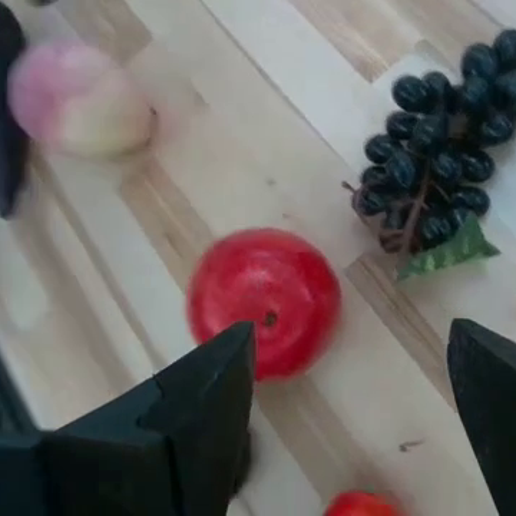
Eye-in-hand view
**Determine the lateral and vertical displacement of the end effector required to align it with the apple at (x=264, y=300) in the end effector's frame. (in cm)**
left by 3.4, then down by 3.9

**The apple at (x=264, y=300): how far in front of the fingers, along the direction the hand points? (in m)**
0.102

